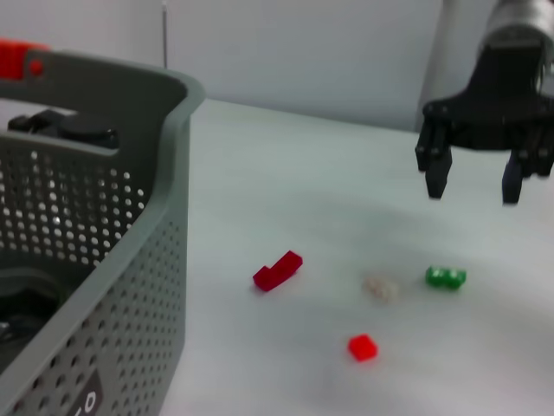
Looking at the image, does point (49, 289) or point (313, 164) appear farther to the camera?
point (313, 164)

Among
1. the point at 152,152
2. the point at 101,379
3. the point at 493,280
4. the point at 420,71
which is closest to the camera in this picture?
the point at 101,379

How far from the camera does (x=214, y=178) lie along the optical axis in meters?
0.619

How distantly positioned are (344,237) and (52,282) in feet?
0.901

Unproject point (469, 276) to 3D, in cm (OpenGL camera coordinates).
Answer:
(18.2, -5.9, -48.8)

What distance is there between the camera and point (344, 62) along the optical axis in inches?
30.82

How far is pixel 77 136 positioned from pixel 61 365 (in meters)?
0.248

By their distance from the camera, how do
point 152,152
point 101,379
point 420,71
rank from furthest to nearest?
point 420,71
point 152,152
point 101,379

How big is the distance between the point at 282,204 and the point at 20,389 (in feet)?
1.416

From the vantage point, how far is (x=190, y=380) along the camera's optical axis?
36.6cm

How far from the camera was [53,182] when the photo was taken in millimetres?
382

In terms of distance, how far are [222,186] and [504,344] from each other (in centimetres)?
33.0

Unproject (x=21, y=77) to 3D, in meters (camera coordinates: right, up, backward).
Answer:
(-0.162, 0.087, -0.346)

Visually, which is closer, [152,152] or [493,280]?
[152,152]

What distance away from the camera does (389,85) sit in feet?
2.587

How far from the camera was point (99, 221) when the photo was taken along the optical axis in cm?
38.8

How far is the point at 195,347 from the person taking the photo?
392mm

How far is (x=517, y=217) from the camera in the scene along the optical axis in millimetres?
586

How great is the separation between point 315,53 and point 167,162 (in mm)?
581

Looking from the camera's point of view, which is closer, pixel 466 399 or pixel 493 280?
pixel 466 399

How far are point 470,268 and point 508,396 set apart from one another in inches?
5.91

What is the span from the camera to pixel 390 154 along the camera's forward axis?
2.320ft

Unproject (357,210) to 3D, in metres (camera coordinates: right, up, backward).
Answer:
(0.094, 0.002, -0.578)
